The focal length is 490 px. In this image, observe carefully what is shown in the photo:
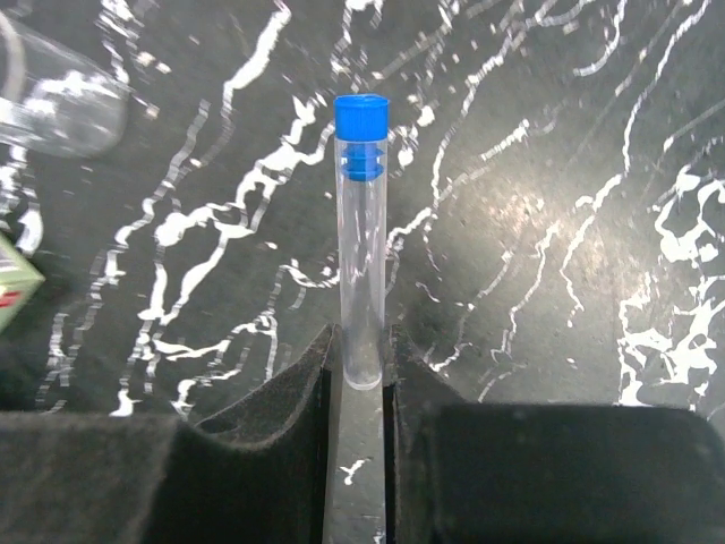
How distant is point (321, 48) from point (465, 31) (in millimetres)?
72

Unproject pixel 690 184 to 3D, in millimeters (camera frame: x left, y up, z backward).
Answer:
(-151, 40, -217)

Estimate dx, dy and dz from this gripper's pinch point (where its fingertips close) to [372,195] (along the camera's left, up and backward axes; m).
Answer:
(-0.002, 0.039, 0.022)

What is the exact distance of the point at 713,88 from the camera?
213 mm

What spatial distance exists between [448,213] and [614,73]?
100 mm

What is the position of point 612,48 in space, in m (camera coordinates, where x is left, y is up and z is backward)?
(-0.116, 0.104, -0.221)

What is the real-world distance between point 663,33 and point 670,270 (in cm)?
10.9

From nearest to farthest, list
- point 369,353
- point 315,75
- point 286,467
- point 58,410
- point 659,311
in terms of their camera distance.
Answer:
point 286,467
point 369,353
point 659,311
point 315,75
point 58,410

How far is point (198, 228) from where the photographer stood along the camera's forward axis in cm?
26.7

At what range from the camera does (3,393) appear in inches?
11.74

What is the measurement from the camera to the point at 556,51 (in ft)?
0.743

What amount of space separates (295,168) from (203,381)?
12.5 cm

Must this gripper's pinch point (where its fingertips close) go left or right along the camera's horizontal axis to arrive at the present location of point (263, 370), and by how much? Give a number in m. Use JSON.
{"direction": "left", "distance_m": 0.053}

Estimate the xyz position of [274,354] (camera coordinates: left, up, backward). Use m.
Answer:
(0.046, -0.043, -0.262)

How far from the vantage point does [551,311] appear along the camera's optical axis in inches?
9.15

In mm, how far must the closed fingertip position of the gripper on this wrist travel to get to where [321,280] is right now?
109

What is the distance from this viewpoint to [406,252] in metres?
0.245

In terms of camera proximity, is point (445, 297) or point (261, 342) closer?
point (445, 297)

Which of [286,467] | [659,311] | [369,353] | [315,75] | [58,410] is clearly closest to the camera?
[286,467]

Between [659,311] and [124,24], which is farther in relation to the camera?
[124,24]

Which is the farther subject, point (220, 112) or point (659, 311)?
point (220, 112)

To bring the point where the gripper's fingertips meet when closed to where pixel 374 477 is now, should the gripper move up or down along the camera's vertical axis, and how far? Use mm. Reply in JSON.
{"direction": "down", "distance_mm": 88}

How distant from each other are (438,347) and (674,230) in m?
0.123

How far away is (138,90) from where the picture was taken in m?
0.271

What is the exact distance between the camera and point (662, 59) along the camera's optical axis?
0.217m

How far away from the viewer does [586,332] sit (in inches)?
9.04
